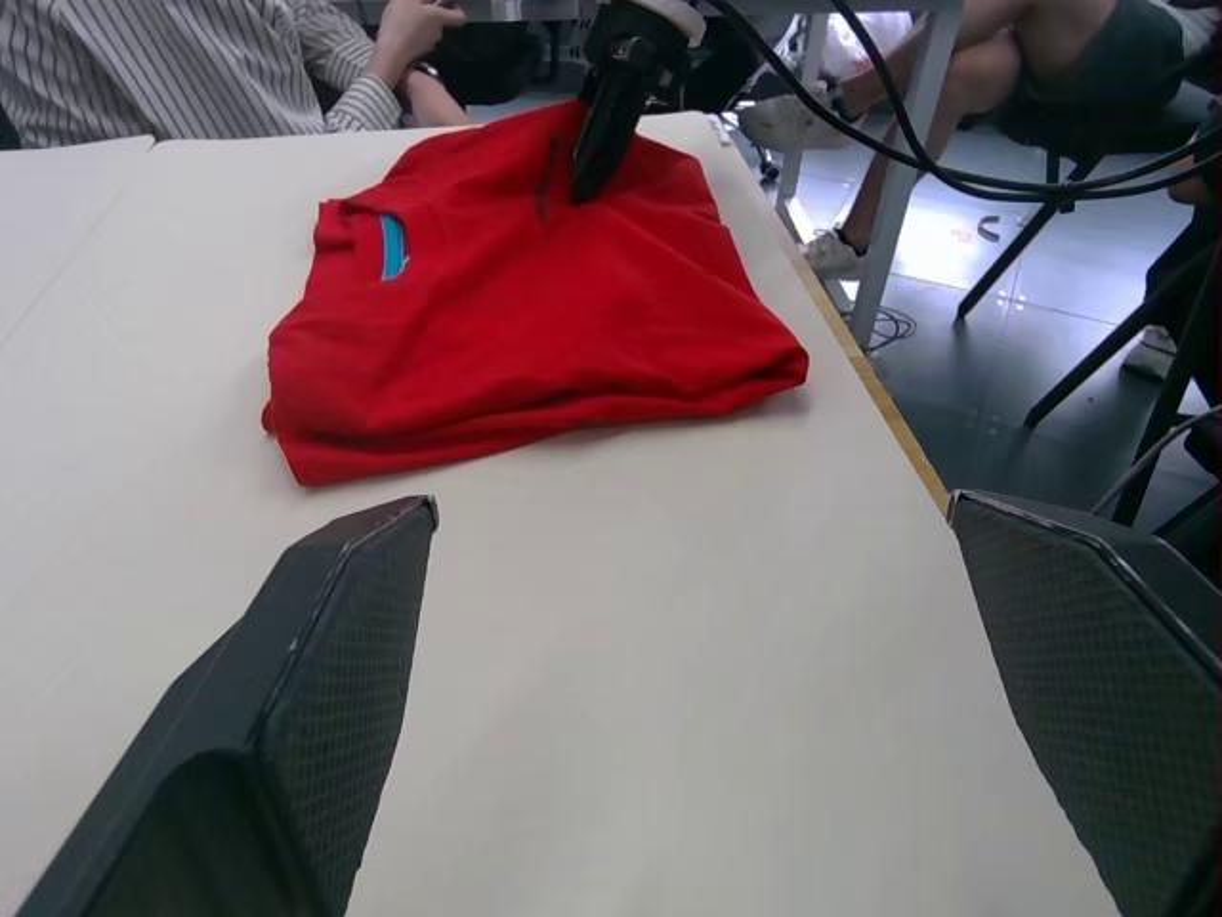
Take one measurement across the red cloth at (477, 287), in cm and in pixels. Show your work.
Physical size ~ 21.6 cm
Edges: (279, 323), (732, 243)
Size in pixels = sqrt((732 - 279)**2 + (323 - 243)**2) = 460 px
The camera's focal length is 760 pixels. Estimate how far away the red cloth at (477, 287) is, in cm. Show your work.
Distance = focal length * physical size / size in pixels = 760 * 21.6 / 460 = 35.7 cm
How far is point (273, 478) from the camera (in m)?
0.275
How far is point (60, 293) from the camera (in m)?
0.395
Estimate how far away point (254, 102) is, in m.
0.820
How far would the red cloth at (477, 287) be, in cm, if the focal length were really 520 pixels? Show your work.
Distance = focal length * physical size / size in pixels = 520 * 21.6 / 460 = 24.4 cm
